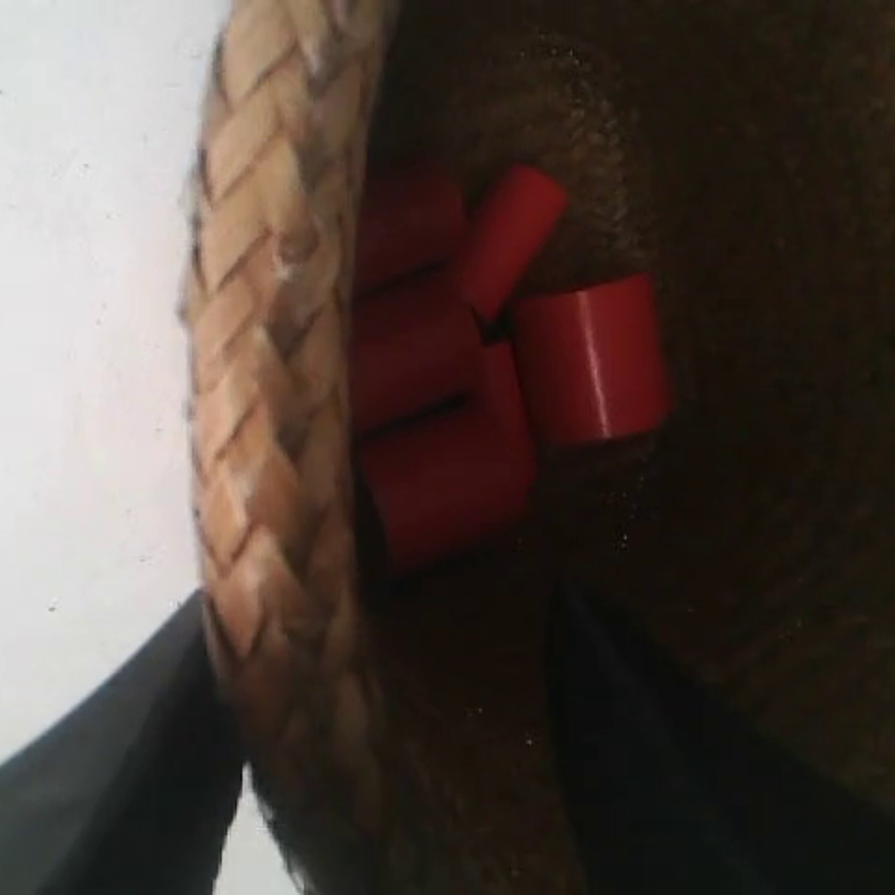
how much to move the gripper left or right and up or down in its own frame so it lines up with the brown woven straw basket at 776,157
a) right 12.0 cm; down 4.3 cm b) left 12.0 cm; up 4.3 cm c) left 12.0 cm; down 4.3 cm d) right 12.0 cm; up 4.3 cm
d
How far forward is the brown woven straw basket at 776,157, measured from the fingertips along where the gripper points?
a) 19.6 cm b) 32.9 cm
a
